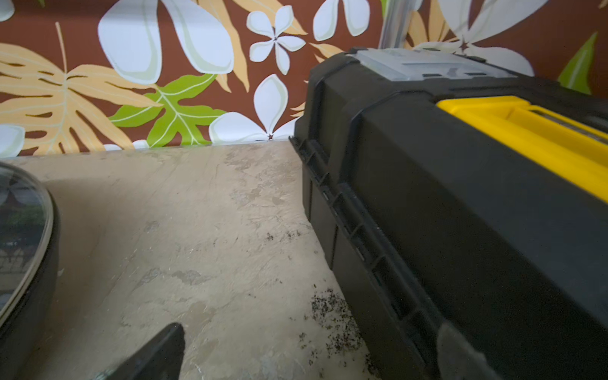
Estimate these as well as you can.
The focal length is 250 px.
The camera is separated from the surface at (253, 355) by 0.208 m.
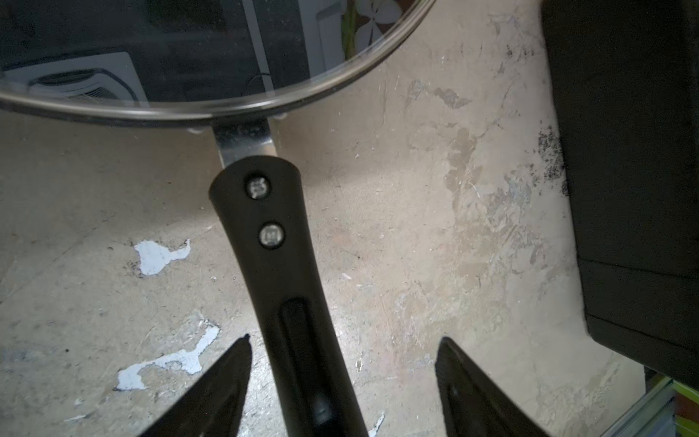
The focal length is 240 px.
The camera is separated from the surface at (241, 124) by 0.096 m.
